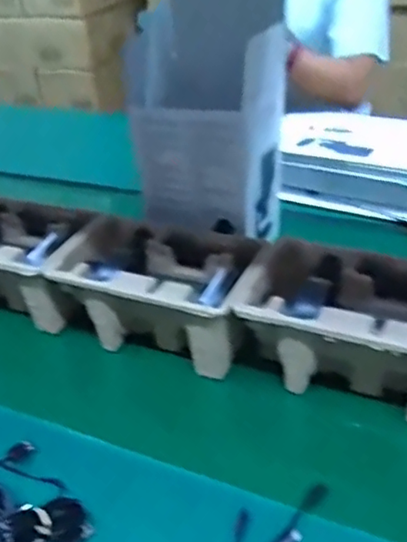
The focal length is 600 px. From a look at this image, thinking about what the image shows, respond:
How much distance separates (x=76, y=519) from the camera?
20.15 inches

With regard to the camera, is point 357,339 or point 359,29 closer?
point 357,339

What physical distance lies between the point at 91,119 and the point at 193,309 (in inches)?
62.11

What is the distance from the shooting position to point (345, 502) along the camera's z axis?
1.930 ft

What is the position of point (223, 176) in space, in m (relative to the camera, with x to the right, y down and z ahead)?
(0.023, -0.112, 0.736)

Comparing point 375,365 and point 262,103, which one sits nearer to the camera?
point 375,365

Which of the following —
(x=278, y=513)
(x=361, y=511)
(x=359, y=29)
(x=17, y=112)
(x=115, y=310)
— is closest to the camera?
(x=278, y=513)

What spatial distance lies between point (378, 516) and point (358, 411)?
10.3cm

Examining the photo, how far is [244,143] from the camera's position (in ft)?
2.329

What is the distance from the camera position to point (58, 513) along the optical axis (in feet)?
1.658

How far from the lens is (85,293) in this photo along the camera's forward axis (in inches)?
26.94

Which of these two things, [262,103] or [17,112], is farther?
[17,112]

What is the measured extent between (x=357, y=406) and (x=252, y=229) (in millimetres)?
264

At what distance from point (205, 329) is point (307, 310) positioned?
10.8cm

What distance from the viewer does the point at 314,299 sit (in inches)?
24.13

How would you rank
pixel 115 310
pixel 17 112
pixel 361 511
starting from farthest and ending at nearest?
pixel 17 112 > pixel 115 310 > pixel 361 511

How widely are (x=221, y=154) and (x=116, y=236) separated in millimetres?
160

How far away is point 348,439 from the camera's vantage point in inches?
23.74

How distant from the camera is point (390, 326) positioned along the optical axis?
0.558 metres

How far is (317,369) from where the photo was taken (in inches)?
24.89

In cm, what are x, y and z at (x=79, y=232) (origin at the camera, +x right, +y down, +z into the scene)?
(-15.5, -4.8, 74.9)

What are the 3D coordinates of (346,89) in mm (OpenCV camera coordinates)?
(282, -356, 1245)

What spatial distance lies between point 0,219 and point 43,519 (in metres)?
0.457
